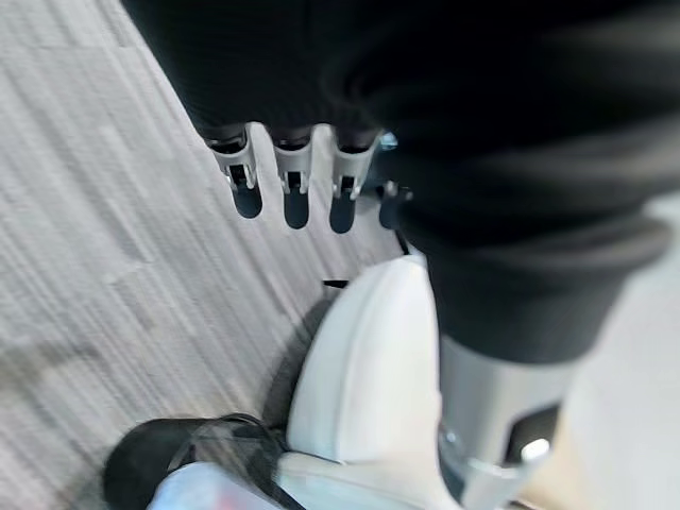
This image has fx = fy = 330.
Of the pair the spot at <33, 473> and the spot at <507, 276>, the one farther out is the spot at <33, 473>.
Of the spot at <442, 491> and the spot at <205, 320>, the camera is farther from the spot at <205, 320>.
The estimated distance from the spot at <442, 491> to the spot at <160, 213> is 743 millimetres.
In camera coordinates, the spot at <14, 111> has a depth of 545 millimetres.
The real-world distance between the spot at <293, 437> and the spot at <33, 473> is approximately 424 millimetres.
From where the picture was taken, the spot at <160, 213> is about 714 millimetres away.
